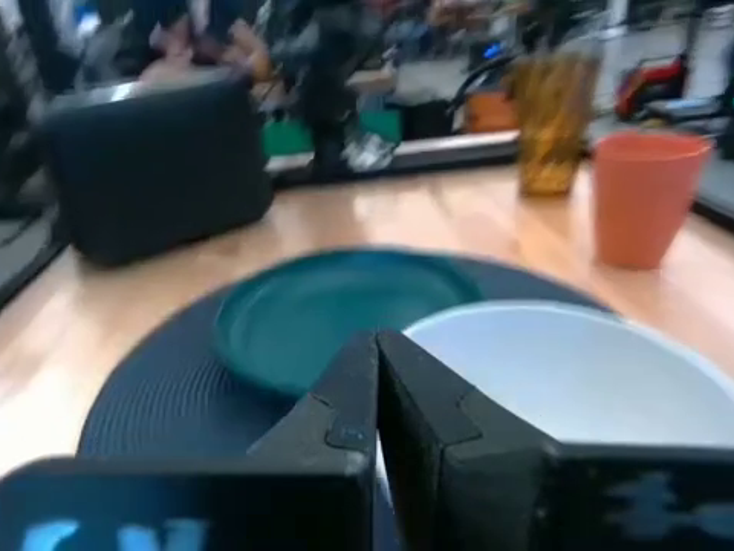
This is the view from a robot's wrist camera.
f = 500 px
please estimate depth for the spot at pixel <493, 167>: 746 mm
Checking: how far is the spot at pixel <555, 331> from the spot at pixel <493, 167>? 517 mm
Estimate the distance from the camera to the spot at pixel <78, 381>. 355 mm
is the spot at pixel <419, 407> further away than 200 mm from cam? no
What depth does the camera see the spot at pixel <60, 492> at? 33 mm
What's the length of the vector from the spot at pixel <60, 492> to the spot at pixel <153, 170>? 533 mm
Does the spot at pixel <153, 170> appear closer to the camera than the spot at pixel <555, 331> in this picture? no
